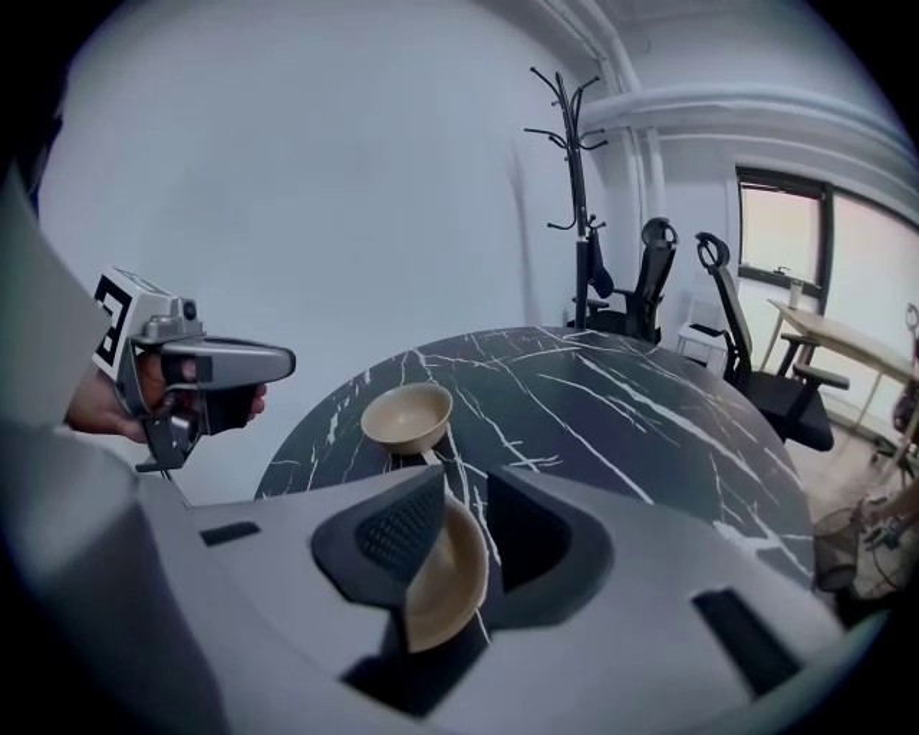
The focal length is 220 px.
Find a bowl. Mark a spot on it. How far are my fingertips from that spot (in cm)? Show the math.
Where the fingertips would meet: at (453, 465), depth ≈ 10.7 cm
Bowl: at (407, 419), depth ≈ 30.0 cm
Forward = object depth − fingertip depth = 30.0 − 10.7 = 19.3 cm
Right of the fingertips ≈ -7.9 cm
Down from the fingertips ≈ 2.8 cm
Total distance = √(forward² + right² + down²) = √(19.3² + (-7.9)² + 2.8²) = 21.0 cm
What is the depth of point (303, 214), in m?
0.47
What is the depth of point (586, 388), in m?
0.33
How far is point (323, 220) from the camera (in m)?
0.52
